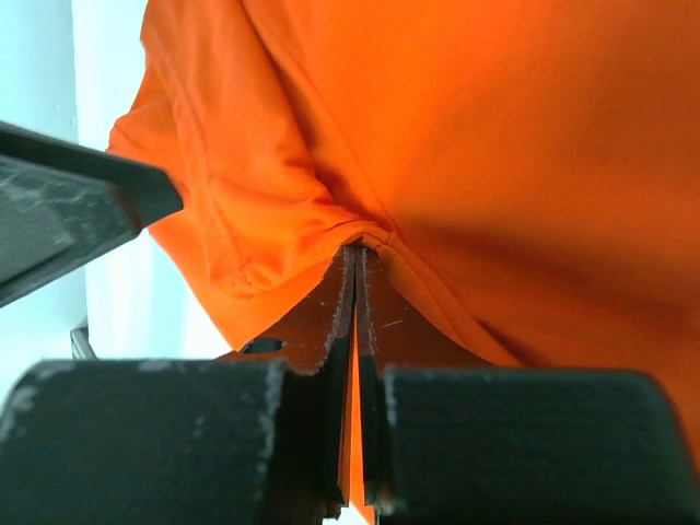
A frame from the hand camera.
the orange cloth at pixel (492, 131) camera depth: 13.3 centimetres
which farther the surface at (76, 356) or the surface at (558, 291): the surface at (76, 356)
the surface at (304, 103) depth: 17.2 centimetres
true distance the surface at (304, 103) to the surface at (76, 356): 50.9 centimetres
